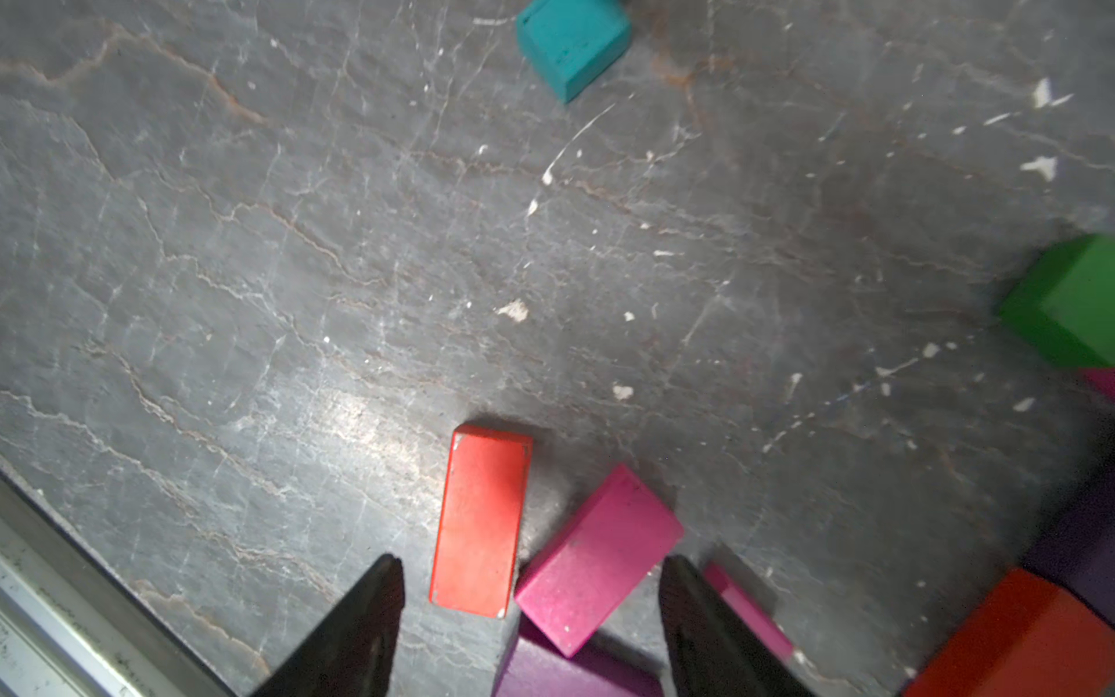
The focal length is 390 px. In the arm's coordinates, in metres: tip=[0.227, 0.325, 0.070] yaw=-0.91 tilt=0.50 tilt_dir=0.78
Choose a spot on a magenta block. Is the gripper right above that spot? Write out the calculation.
Magenta block: at (625, 531)
Where the gripper would land: (549, 493)
Gap right in the picture ~ 0.027 m
Gap up in the picture ~ -0.007 m
Picture right, in the arm's axes = (cos(yaw), sin(yaw)) = (cos(-0.91), sin(-0.91)) = (0.614, -0.790)
Picture up, in the arm's axes = (-sin(yaw), cos(yaw)) = (0.790, 0.614)
Move = gap right * picture right + gap up * picture up = 0.027 * (0.614, -0.790) + (-0.007) * (0.790, 0.614) = (0.011, -0.026) m
New position = tip + move = (0.227, 0.325) + (0.011, -0.026) = (0.238, 0.299) m
Distance to move = sqrt(0.011**2 + (-0.026)**2) = 0.028 m
Lined up (within 0.02 m)? 0.028 >= 0.02, so no
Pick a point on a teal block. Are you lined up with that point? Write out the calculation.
Teal block: at (575, 35)
Where the gripper would land: (549, 493)
Gap right in the picture ~ 0.009 m
Gap up in the picture ~ 0.154 m
Picture right, in the arm's axes = (cos(yaw), sin(yaw)) = (cos(-0.91), sin(-0.91)) = (0.614, -0.790)
Picture up, in the arm's axes = (-sin(yaw), cos(yaw)) = (0.790, 0.614)
Move = gap right * picture right + gap up * picture up = 0.009 * (0.614, -0.790) + 0.154 * (0.790, 0.614) = (0.127, 0.087) m
New position = tip + move = (0.227, 0.325) + (0.127, 0.087) = (0.354, 0.412) m
Distance to move = sqrt(0.127**2 + 0.087**2) = 0.154 m
Lined up (within 0.02 m)? 0.154 >= 0.02, so no
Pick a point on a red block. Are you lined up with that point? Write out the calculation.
Red block: at (489, 456)
Where the gripper would land: (549, 493)
Gap right in the picture ~ -0.021 m
Gap up in the picture ~ 0.017 m
Picture right, in the arm's axes = (cos(yaw), sin(yaw)) = (cos(-0.91), sin(-0.91)) = (0.614, -0.790)
Picture up, in the arm's axes = (-sin(yaw), cos(yaw)) = (0.790, 0.614)
Move = gap right * picture right + gap up * picture up = -0.021 * (0.614, -0.790) + 0.017 * (0.790, 0.614) = (0.001, 0.027) m
New position = tip + move = (0.227, 0.325) + (0.001, 0.027) = (0.228, 0.352) m
Distance to move = sqrt(0.001**2 + 0.027**2) = 0.027 m
Lined up (within 0.02 m)? 0.027 >= 0.02, so no
